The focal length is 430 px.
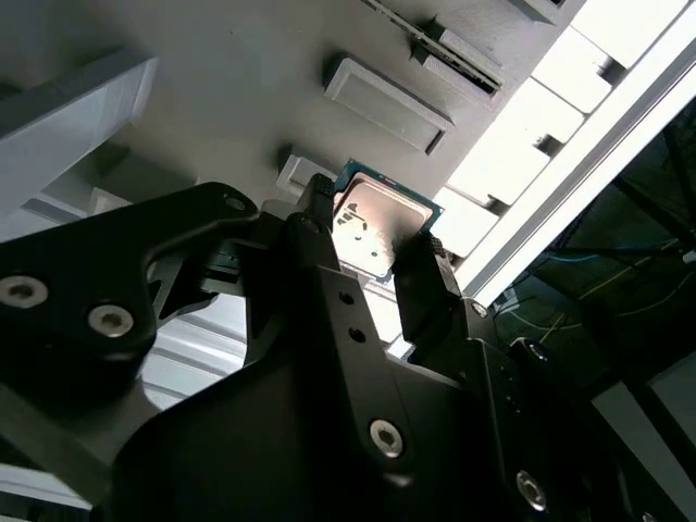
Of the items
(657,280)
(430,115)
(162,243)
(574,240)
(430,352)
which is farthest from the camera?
(657,280)

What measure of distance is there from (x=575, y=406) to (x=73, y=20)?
222 mm

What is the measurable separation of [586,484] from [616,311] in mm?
1566

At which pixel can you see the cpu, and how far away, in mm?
(383, 212), 145 mm

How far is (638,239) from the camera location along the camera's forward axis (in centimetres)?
123.5

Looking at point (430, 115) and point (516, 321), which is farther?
point (516, 321)

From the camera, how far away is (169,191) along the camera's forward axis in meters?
0.209

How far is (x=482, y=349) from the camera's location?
0.100 meters

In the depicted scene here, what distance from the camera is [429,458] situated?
70 mm

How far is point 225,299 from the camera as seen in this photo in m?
0.268

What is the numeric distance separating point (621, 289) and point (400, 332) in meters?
1.343

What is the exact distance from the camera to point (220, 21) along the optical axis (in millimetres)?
174

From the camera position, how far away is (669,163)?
1.100 meters

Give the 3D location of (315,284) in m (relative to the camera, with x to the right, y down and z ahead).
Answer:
(-0.006, 0.005, 0.089)

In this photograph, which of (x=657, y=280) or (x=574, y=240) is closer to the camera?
(x=574, y=240)

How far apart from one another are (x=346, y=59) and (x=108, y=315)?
0.145 metres

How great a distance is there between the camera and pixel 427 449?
72 mm

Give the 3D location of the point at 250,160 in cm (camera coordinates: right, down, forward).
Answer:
(-4.6, -4.8, 20.8)
